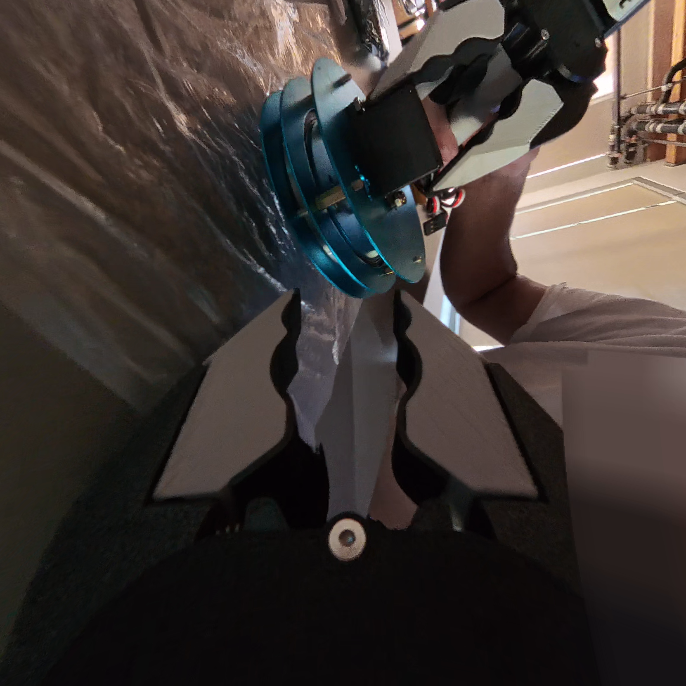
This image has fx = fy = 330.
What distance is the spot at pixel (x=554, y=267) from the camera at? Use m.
3.182 metres
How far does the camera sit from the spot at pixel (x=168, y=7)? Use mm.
118 millimetres
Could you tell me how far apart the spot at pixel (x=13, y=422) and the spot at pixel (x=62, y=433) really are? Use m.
0.010 metres
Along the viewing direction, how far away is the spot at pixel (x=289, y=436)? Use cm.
7.4 centimetres
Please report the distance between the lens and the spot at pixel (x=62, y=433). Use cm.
8.0 centimetres
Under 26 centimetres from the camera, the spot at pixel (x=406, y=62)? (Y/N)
Y
